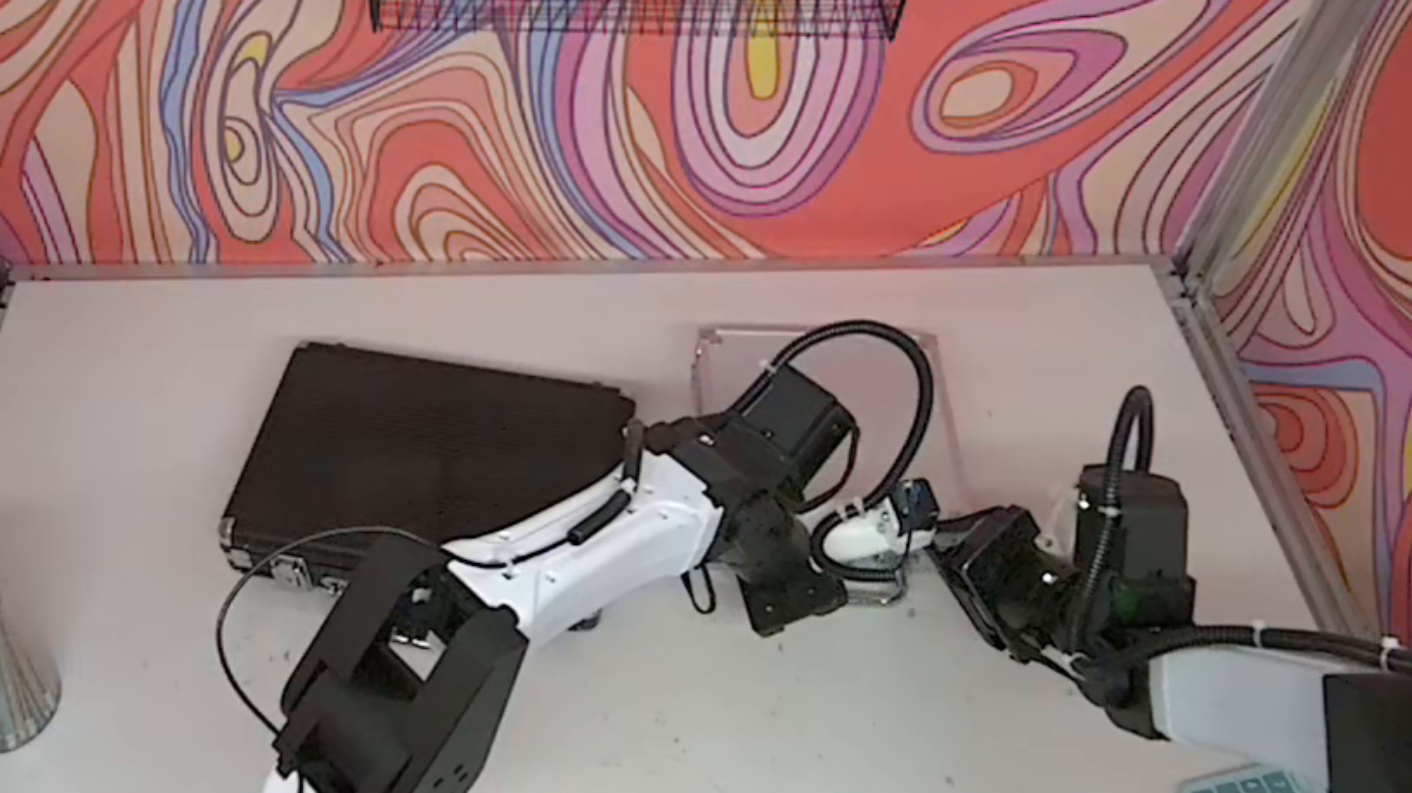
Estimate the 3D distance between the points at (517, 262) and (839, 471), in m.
0.510
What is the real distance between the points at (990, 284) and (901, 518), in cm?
47.0
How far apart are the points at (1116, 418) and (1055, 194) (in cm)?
51.4
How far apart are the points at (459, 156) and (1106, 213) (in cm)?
63.0
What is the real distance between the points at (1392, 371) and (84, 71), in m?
1.093
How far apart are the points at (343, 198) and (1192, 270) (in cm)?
83.1
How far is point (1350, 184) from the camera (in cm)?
104.5
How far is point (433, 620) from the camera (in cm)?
63.9
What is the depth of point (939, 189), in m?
1.203
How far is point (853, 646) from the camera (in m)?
0.974
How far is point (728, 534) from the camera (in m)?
0.742
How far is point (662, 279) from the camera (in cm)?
125.8
